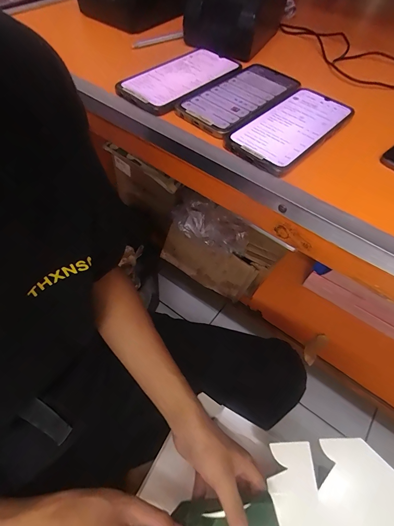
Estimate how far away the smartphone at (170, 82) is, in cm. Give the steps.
Edge pixels: (129, 101), (230, 60)
Real size parallel to the image plane ≈ 14.4 cm
Apparent size = √((230 - 129)² + (101 - 60)²) = 109 px
Focal length ≈ 300 px
Distance = focal length × real size / apparent size = 300 × 14.4 / 109 = 39.6 cm
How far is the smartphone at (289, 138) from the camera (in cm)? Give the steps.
Edge pixels: (225, 145), (353, 110)
Real size parallel to the image plane ≈ 15.3 cm
Apparent size = √((353 - 225)² + (145 - 110)²) = 133 px
Distance = focal length × real size / apparent size = 300 × 15.3 / 133 = 34.5 cm
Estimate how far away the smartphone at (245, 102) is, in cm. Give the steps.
Edge pixels: (175, 110), (300, 85)
Real size parallel to the image plane ≈ 15.9 cm
Apparent size = √((300 - 175)² + (110 - 85)²) = 127 px
Distance = focal length × real size / apparent size = 300 × 15.9 / 127 = 37.6 cm
